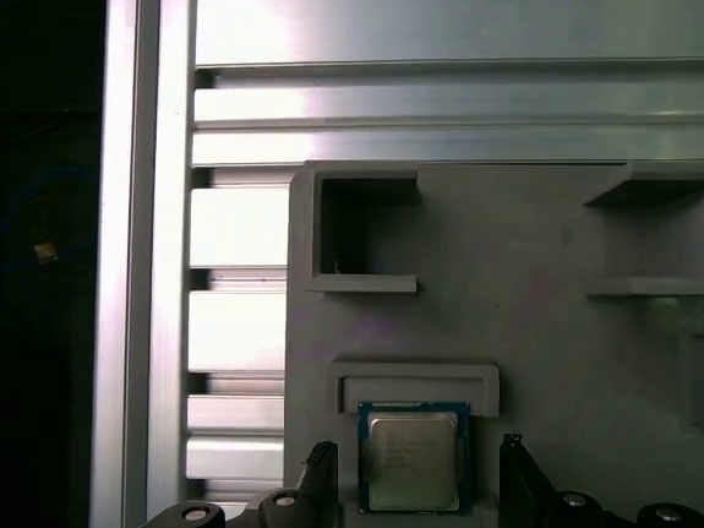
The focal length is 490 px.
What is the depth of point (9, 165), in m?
1.10
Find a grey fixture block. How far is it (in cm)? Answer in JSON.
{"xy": [674, 216], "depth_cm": 16.3}
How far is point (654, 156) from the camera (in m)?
0.18
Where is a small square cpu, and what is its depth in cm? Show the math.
Position in the image: (414, 448)
Endpoints: (359, 457), (468, 457)
Size in pixels = 468 − 359 = 109 px
True size ≈ 3.6 cm
Distance from the camera = focal length × true size ÷ size in pixels = 490 × 3.6 ÷ 109 = 16.2 cm
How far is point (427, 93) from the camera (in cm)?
18.9
